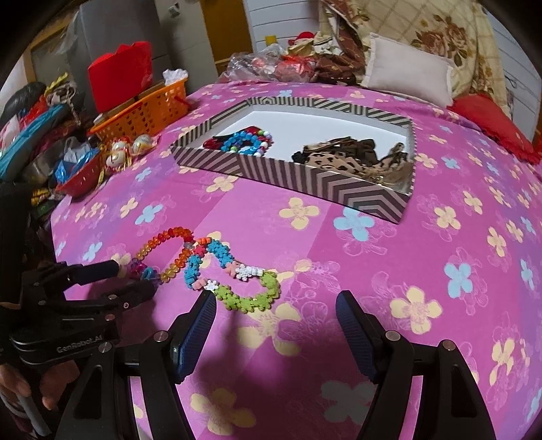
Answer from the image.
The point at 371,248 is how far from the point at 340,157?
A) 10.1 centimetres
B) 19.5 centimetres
A) 10.1 centimetres
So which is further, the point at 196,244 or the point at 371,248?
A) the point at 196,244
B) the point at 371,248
A) the point at 196,244
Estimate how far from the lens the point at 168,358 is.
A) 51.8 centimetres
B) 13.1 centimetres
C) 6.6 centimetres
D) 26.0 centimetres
C) 6.6 centimetres
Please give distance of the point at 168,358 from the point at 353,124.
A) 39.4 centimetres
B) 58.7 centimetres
A) 39.4 centimetres
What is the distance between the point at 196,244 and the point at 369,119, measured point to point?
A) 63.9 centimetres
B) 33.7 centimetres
B) 33.7 centimetres
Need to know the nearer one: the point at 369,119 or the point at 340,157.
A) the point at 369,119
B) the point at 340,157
B) the point at 340,157
